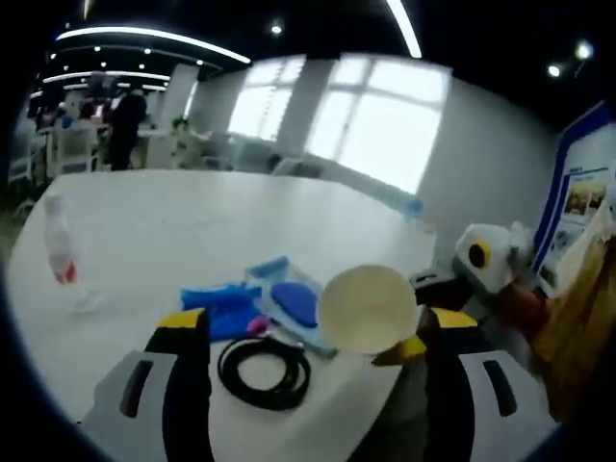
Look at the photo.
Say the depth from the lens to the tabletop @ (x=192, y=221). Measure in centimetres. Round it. 48 centimeters
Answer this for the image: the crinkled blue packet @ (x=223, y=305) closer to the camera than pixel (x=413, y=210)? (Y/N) Y
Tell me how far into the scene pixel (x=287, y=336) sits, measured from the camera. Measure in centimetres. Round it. 28 centimeters
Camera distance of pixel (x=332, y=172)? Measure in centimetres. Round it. 271 centimeters
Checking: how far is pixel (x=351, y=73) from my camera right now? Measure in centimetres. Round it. 232 centimeters
